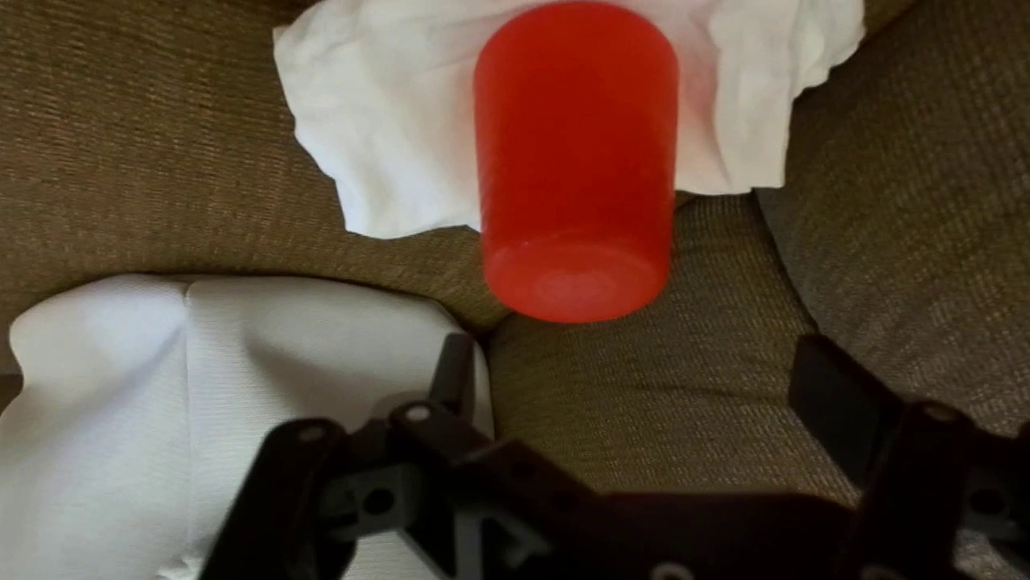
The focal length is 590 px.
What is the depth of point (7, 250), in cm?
32.5
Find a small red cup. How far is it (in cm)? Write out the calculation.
Pixel: (577, 71)
Edge pixels: (477, 162), (673, 162)
Span in pixels = 673 − 477 = 196 px
Physical span ≈ 6.2 cm
Distance = focal length × physical span / span in pixels = 590 × 6.2 / 196 = 18.7 cm
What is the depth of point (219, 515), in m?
0.312
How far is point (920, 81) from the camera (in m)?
0.228
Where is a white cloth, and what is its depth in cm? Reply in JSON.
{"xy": [170, 365], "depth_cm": 32.4}
